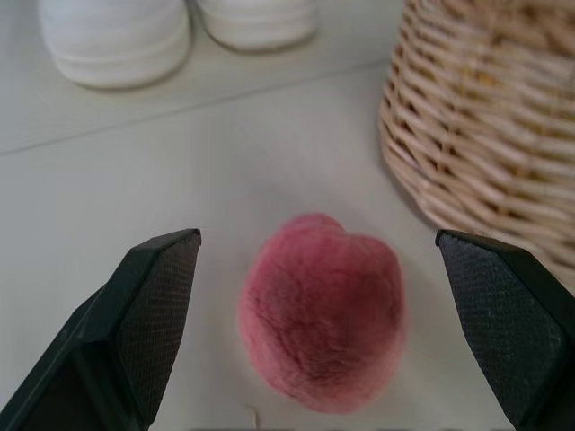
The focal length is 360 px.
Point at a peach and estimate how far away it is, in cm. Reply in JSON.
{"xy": [321, 312], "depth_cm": 10.7}
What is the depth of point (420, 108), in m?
0.159
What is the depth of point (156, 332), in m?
0.072
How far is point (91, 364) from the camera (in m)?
0.057
